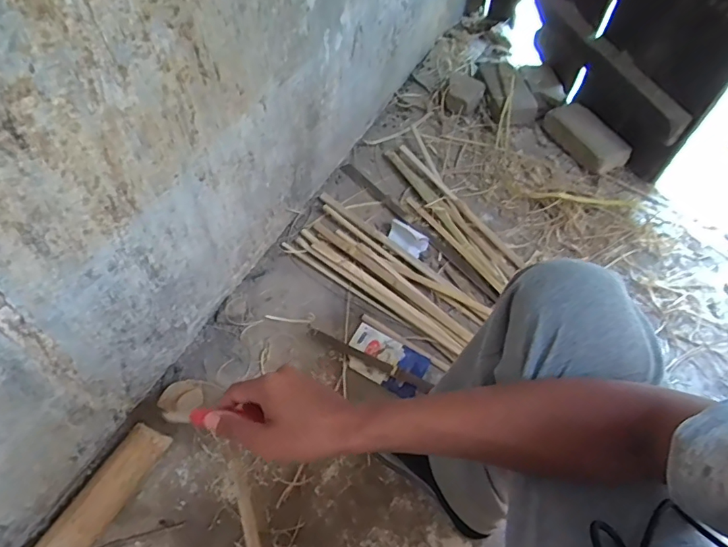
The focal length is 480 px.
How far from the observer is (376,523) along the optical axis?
74.6cm

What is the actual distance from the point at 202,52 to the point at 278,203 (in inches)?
15.29

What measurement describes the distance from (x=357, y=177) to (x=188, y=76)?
22.37 inches

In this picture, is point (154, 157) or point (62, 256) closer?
point (62, 256)

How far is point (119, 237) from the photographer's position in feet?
2.05

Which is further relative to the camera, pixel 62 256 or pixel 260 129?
pixel 260 129

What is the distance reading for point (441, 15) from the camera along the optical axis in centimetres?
140.9

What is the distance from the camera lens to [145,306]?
0.73 m

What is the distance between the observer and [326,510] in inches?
29.51

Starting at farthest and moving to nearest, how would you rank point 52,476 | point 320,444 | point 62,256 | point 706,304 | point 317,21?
point 706,304
point 317,21
point 52,476
point 62,256
point 320,444

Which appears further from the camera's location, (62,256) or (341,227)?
(341,227)

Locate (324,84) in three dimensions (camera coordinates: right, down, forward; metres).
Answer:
(-0.077, -0.372, 0.950)

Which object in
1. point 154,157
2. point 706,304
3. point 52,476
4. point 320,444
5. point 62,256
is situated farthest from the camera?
point 706,304

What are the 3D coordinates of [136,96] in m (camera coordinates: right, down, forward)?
(-0.259, -0.202, 0.550)

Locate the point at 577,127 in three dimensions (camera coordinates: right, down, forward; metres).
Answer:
(0.528, -0.362, 1.190)

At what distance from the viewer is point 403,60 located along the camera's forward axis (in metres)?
1.28

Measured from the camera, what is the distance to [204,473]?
776 millimetres

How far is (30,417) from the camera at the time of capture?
0.62m

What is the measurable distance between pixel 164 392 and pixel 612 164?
112.2 centimetres

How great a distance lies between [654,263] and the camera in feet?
3.35

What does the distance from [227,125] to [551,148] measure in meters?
0.84

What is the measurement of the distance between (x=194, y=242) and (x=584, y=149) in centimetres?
90.8

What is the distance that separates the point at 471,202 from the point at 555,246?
205 millimetres
